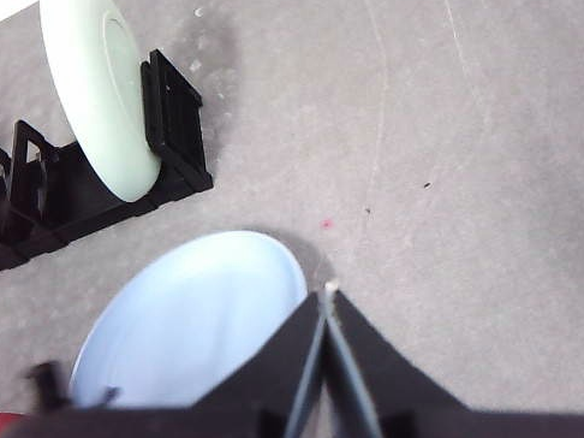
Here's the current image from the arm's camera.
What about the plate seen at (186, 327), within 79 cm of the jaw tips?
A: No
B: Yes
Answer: B
